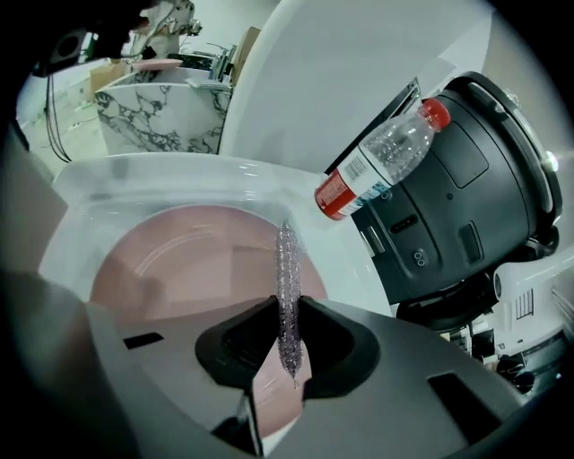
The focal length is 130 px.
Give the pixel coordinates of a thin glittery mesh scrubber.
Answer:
[285, 292]

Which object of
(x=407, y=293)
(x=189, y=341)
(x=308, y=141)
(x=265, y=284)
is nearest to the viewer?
(x=189, y=341)

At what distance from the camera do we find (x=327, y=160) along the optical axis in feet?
1.03

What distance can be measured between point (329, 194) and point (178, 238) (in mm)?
190

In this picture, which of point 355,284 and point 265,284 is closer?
point 265,284

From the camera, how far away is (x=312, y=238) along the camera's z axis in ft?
0.69

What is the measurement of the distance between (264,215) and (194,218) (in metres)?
0.09

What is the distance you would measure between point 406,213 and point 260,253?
1.398 ft

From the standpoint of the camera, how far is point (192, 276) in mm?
121

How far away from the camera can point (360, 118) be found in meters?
0.21

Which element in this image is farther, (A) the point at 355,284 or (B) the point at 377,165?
(A) the point at 355,284

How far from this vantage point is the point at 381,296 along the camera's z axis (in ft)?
0.67

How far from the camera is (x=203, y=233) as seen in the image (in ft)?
0.45

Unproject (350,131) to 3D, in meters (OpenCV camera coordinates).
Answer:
(0.132, -0.215, 0.240)

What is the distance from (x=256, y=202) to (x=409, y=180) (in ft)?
1.40

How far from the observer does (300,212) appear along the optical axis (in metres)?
0.22

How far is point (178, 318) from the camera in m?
0.10

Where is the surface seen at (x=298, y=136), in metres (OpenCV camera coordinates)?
(0.017, -0.179, 0.228)
